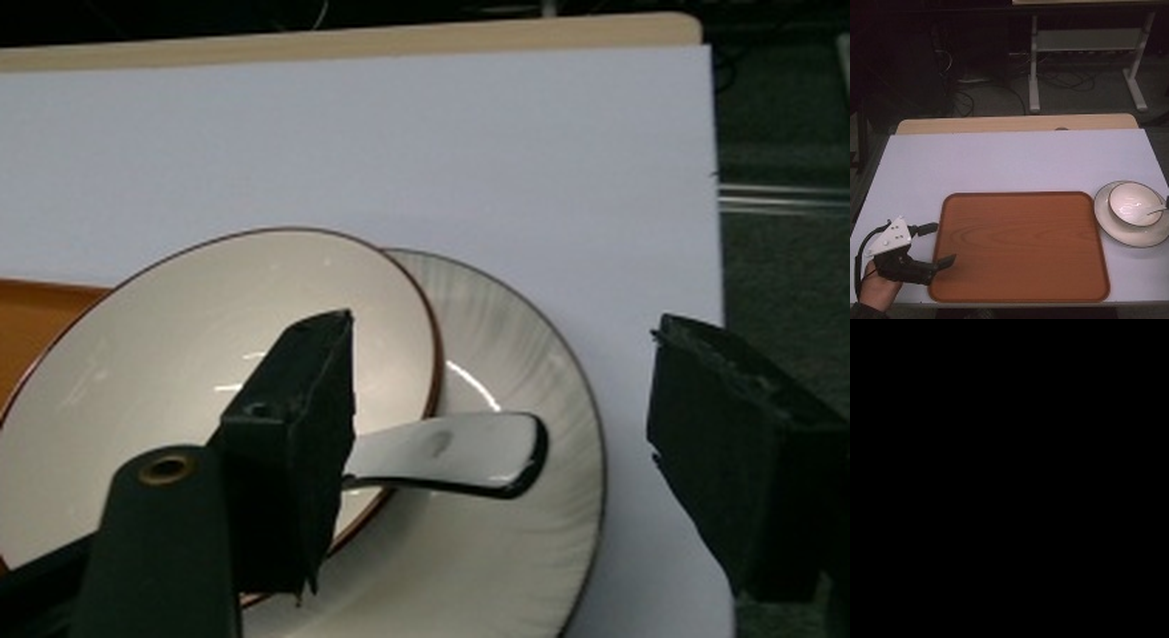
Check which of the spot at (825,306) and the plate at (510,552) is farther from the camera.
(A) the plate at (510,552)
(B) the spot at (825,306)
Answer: (B) the spot at (825,306)
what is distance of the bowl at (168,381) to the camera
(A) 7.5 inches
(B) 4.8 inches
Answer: (A) 7.5 inches
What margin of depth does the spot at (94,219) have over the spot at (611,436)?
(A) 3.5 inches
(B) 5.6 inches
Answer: (B) 5.6 inches
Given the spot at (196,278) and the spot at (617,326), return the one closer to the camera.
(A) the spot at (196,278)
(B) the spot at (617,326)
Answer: (A) the spot at (196,278)
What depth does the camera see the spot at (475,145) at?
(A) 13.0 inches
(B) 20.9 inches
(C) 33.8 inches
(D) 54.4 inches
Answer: (A) 13.0 inches
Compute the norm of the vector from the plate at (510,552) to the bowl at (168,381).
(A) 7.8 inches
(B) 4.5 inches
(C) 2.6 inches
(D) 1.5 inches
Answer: (B) 4.5 inches
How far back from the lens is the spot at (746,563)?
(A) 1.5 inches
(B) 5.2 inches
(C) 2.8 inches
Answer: (C) 2.8 inches
